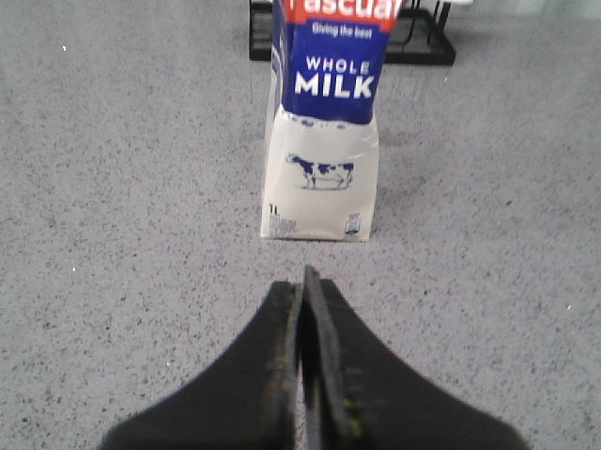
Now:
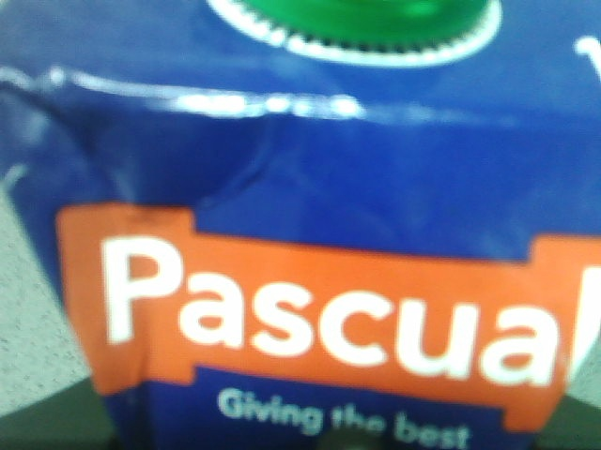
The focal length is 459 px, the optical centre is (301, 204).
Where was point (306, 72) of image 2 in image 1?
out of view
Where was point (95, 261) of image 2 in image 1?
out of view
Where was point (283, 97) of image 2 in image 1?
out of view
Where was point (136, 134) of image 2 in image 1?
out of view
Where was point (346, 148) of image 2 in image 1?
out of view
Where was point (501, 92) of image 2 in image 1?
out of view
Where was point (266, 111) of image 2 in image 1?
out of view
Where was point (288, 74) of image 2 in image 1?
out of view
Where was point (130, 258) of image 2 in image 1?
out of view
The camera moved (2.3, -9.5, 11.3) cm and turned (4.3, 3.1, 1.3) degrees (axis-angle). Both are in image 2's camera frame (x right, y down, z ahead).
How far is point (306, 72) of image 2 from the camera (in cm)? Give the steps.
Match in image 1: out of view, so can't triangulate
Estimated depth: about 5.3 cm
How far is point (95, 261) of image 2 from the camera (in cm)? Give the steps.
Match in image 1: out of view, so can't triangulate
Estimated depth: about 5.5 cm
